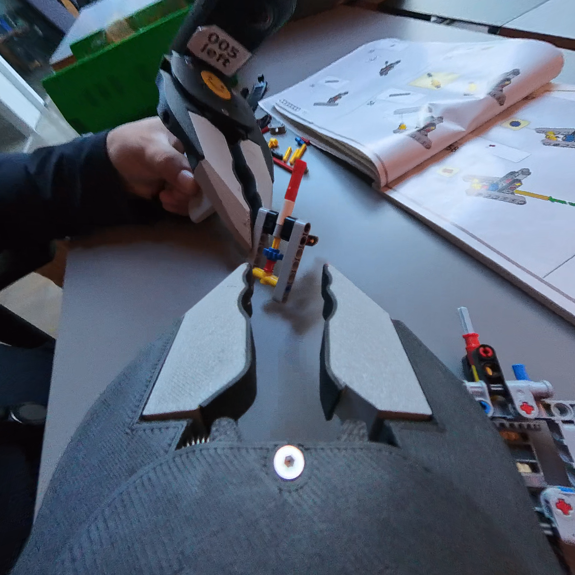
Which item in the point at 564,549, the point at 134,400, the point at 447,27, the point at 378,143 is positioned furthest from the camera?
the point at 447,27

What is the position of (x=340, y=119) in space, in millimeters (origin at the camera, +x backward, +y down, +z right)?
(-272, -180, 57)

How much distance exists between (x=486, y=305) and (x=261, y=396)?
15.3 centimetres

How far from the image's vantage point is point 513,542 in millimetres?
43

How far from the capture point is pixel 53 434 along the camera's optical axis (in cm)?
18.7

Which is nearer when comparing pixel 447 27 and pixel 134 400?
pixel 134 400

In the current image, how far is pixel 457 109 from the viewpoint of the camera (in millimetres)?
219

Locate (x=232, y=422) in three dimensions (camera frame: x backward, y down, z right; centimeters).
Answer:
(-6.0, 3.2, -1.3)

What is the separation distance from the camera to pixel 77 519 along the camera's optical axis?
0.147 feet

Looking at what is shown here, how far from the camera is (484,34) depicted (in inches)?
12.29

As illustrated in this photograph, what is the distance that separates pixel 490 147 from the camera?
0.21m

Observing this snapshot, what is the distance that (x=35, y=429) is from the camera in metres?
0.24

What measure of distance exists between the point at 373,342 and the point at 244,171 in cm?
16.8

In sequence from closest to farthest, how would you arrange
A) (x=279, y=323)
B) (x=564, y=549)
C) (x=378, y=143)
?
1. (x=564, y=549)
2. (x=279, y=323)
3. (x=378, y=143)

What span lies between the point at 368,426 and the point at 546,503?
9.6 cm

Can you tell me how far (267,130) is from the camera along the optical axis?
329 mm

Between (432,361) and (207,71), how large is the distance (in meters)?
0.26

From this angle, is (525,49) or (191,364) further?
(525,49)

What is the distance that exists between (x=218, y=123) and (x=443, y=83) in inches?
8.86

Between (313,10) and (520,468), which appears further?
(313,10)

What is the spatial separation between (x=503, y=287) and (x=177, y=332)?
189mm

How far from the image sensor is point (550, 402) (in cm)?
10.9

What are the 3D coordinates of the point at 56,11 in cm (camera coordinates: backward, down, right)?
(-90.7, -98.1, -82.3)
